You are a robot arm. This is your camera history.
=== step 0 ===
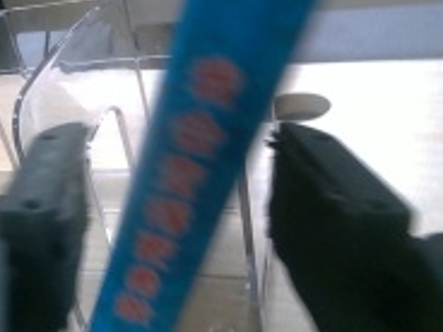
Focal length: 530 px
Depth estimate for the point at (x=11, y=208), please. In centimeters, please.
approximately 7.2 centimetres
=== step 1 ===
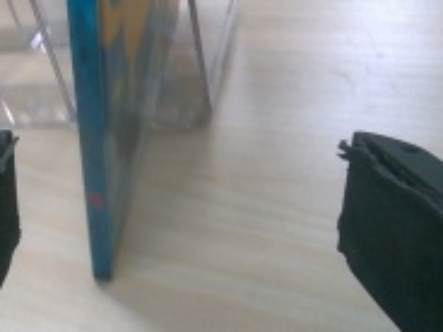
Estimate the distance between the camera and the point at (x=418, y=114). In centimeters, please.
approximately 27.7 centimetres
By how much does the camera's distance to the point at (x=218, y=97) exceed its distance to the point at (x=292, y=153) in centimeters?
approximately 4.4 centimetres
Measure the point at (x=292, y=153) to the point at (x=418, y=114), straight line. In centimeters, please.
approximately 6.6 centimetres
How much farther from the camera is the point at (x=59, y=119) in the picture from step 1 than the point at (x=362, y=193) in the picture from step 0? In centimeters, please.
22.7 centimetres
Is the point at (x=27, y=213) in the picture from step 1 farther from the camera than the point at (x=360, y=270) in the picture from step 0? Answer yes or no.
yes
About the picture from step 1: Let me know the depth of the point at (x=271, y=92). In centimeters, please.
approximately 30.6 centimetres
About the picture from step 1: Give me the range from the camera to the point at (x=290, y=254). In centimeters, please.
approximately 21.9 centimetres
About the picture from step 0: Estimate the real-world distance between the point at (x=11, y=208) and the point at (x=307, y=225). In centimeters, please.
approximately 4.6 centimetres
